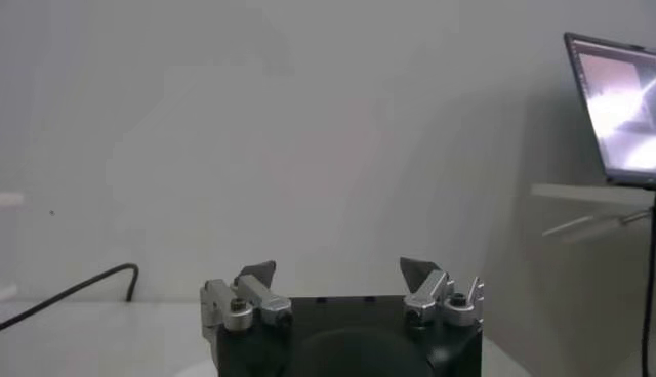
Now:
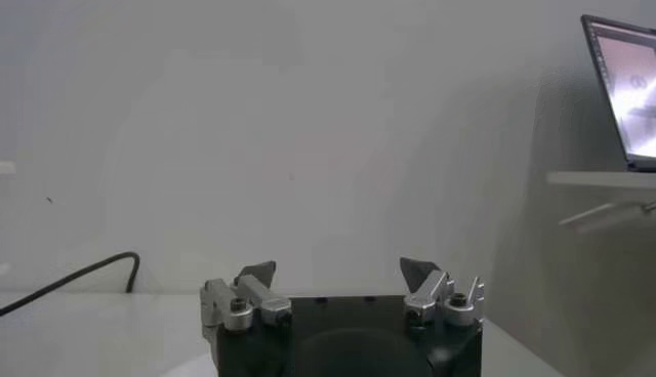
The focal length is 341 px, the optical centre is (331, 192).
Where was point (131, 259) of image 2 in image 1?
[130, 271]
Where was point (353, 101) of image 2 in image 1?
[345, 116]
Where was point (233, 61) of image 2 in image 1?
[229, 79]
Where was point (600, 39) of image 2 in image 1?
[581, 56]
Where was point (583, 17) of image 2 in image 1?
[566, 35]
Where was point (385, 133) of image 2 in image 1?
[377, 146]
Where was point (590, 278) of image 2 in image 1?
[577, 284]
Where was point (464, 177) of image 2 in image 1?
[454, 188]
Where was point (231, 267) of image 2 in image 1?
[227, 277]
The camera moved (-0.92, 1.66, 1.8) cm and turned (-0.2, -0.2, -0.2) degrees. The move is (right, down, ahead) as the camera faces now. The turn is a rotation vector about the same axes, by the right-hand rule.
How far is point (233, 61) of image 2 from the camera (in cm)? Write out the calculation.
In image 1: (229, 79)
Lens distortion: small
With the camera's turn undone = (229, 79) rotated by (0.2, 0.2, 0.2) degrees = (231, 77)
Shift in y = 77 - 61 = 16 px
Pixels from centre = 77 - 192 = -115 px
Depth = (focal length * move down - pixels from centre * move ahead) / shift = (341 * 1.66 - (-115) * 1.8) / 16 = (566.06 - (-207)) / 16 = 773.06 / 16 = 48.3 cm
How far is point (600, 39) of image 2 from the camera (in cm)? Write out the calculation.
In image 1: (581, 56)
Lens distortion: small
With the camera's turn undone = (581, 56) rotated by (0.2, 0.2, 0.2) degrees = (584, 55)
Shift in x = 584 - 600 = -16 px
Pixels from centre = 584 - 331 = 253 px
Depth = (focal length * move right - pixels from centre * move ahead) / shift = (341 * (-0.92) - 253 * 1.8) / (-16) = (-313.72 - 455.4) / (-16) = -769.12 / (-16) = 48.1 cm
